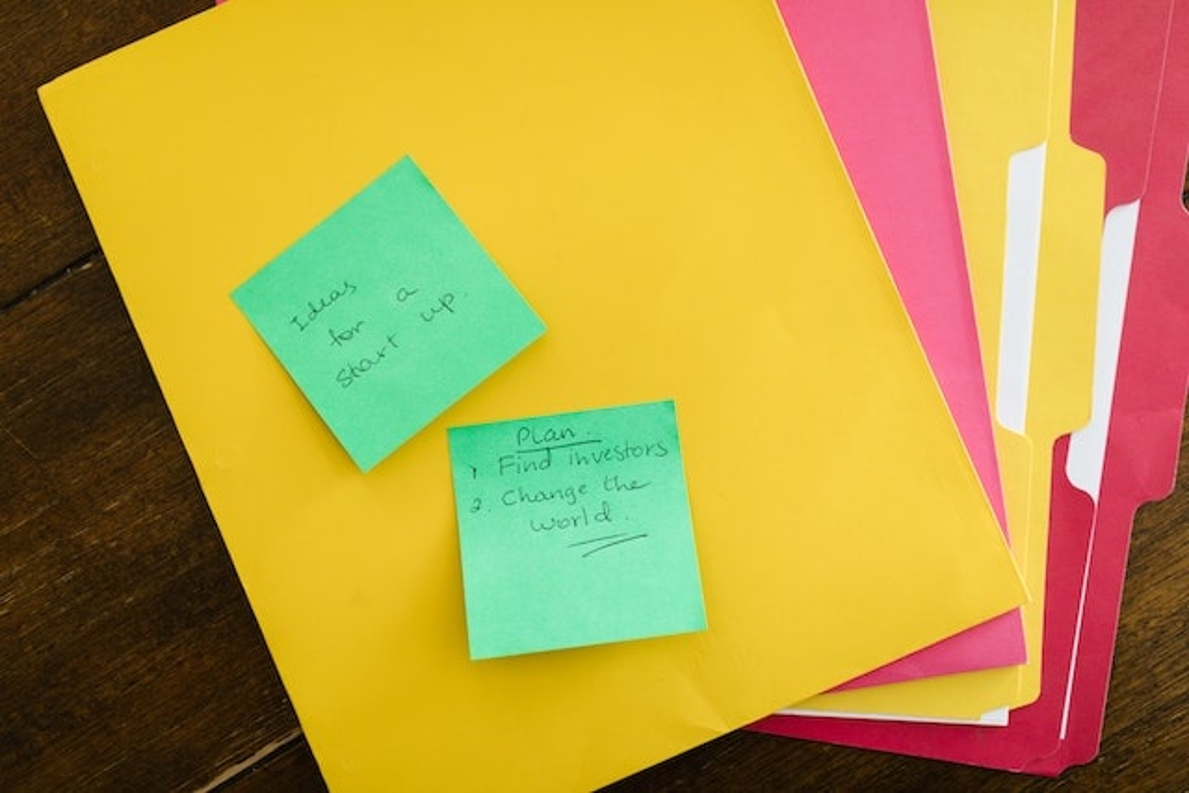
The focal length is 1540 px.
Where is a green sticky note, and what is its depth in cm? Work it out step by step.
Pixel: (385, 314)
Edges: (303, 392), (467, 233)
Size in the image = √((467 − 303)² + (392 − 233)²) = 228 px
True size ≈ 7.8 cm
Depth = focal length × true size / size in the image = 1540 × 7.8 / 228 = 52.7 cm
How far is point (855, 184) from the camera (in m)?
0.55
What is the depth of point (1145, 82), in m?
0.56
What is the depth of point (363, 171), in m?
0.53
